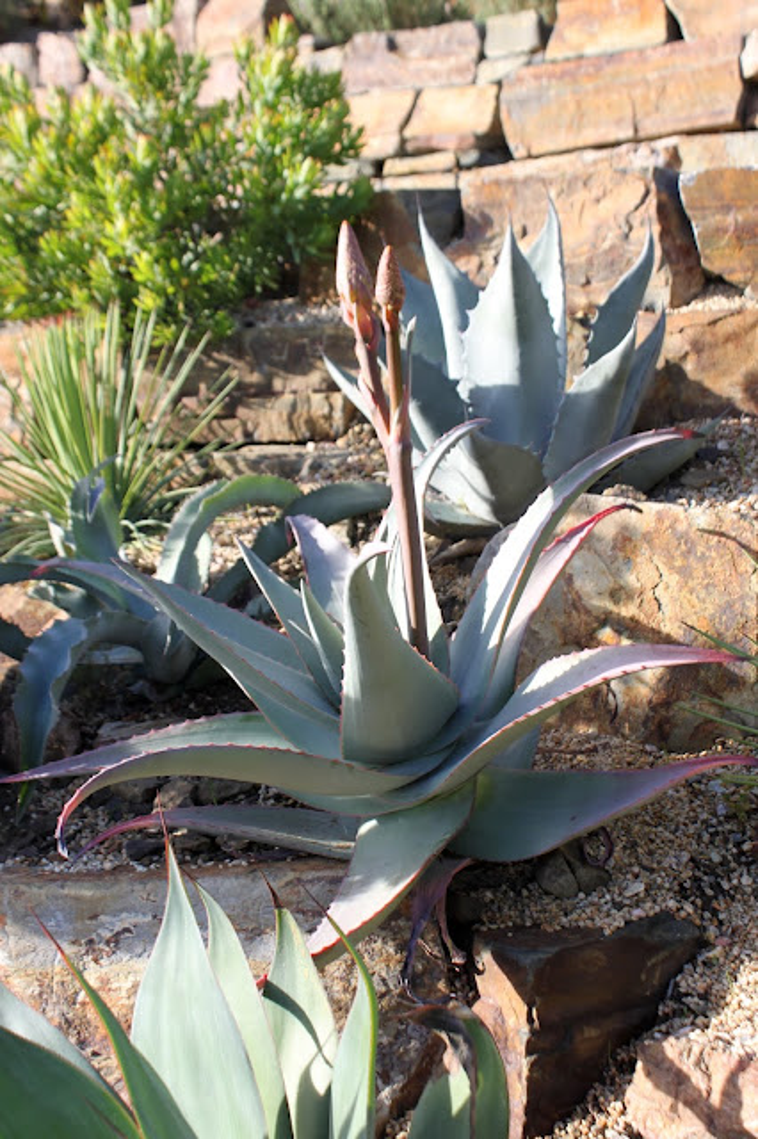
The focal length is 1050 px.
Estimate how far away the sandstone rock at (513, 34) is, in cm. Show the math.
Edge pixels: (484, 35), (543, 35)
True size ≈ 26.7 cm
Size in the image = 543 − 484 = 59 px
Distance from the camera = focal length × true size ÷ size in the image = 1050 × 26.7 ÷ 59 = 475.2 cm
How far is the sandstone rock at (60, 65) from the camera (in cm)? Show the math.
Edge pixels: (66, 32), (66, 90)
True size ≈ 35.2 cm
Size in the image = 90 − 32 = 58 px
Distance from the camera = focal length × true size ÷ size in the image = 1050 × 35.2 ÷ 58 = 637.2 cm
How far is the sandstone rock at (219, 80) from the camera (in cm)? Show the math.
Edge pixels: (218, 57), (218, 102)
True size ≈ 23.8 cm
Size in the image = 102 − 57 = 45 px
Distance from the camera = focal length × true size ÷ size in the image = 1050 × 23.8 ÷ 45 = 555.3 cm
